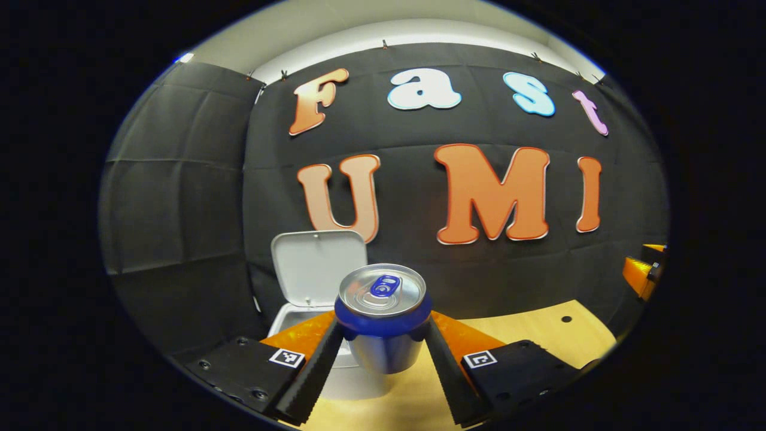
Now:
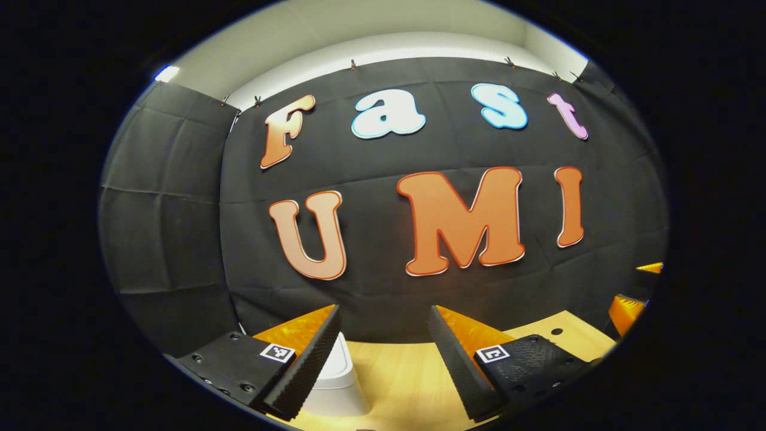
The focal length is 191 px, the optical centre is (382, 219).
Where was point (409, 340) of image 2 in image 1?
hidden
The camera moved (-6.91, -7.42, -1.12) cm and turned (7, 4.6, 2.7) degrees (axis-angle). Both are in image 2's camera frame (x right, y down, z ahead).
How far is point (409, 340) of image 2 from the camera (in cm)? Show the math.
In image 1: hidden, so can't triangulate
Estimated depth: about 63.9 cm
